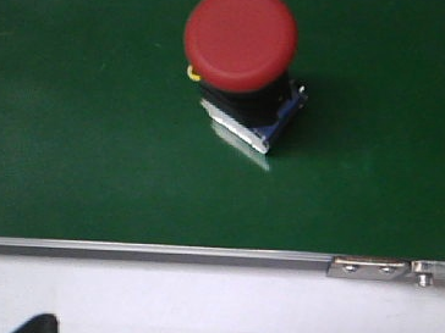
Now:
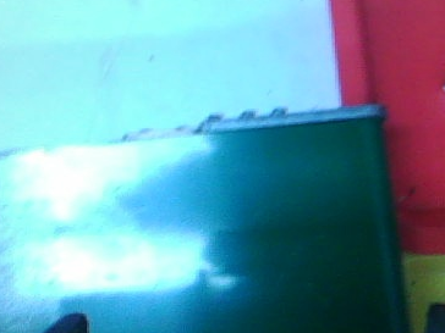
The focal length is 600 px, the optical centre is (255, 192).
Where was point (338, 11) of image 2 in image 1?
out of view
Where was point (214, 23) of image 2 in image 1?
out of view
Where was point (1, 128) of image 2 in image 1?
out of view
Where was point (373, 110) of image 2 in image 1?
out of view
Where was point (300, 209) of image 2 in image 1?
out of view
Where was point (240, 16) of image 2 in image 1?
out of view
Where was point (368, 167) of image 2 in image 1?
out of view
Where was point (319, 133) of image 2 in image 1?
out of view
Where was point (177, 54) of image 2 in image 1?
out of view
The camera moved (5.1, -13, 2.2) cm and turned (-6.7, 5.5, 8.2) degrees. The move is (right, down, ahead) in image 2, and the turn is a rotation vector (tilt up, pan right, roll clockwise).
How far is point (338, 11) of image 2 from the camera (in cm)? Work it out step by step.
Match in image 1: out of view, so can't triangulate
Depth ≈ 30.0 cm
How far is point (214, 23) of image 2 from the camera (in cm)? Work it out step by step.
Match in image 1: out of view, so can't triangulate
Depth ≈ 33.3 cm
